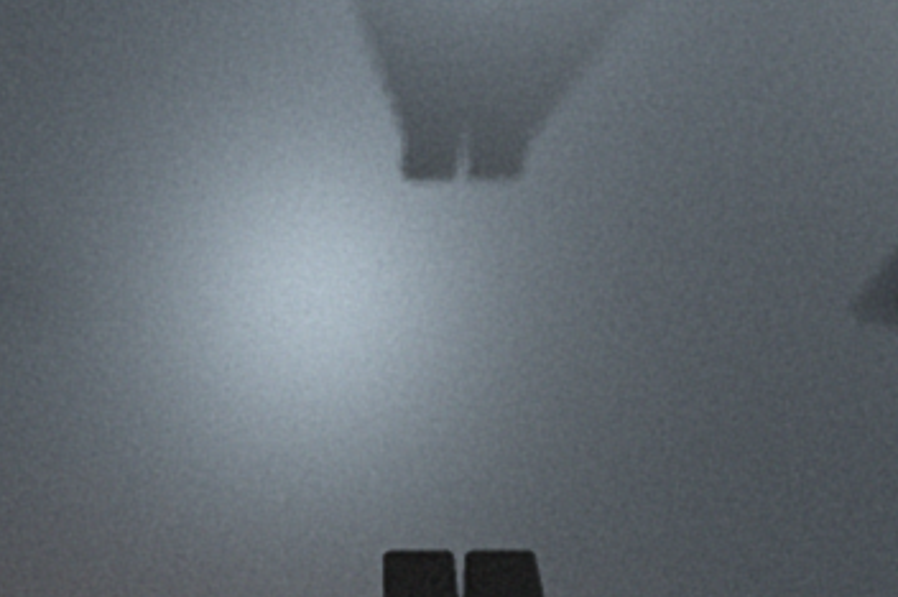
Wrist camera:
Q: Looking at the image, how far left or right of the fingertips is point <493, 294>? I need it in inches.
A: Should be 0.4 inches right.
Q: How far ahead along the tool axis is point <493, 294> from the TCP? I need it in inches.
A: Approximately 2.3 inches.
